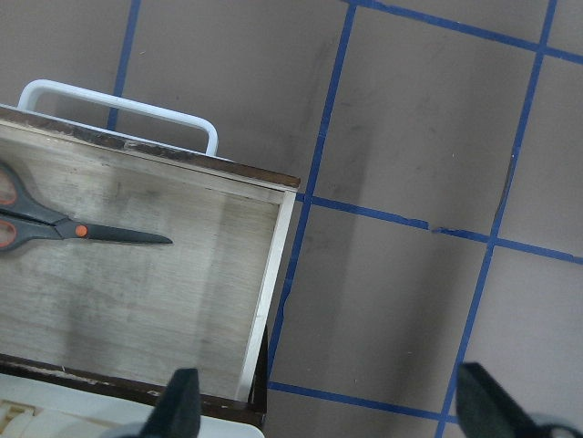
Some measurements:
Q1. distance from camera to the surface at x=513, y=368?
A1. 0.544 m

Q2. 0.5 m — is the surface at x=45, y=421 closer than that to the camera? True or false?
A2. true

Q3. Depth reading at the surface at x=47, y=84?
A3. 0.351 m

Q4. Tell me the distance between the camera and the surface at x=24, y=406.
A4. 0.278 m

Q5. Let me know the depth of the surface at x=149, y=192.
A5. 0.393 m

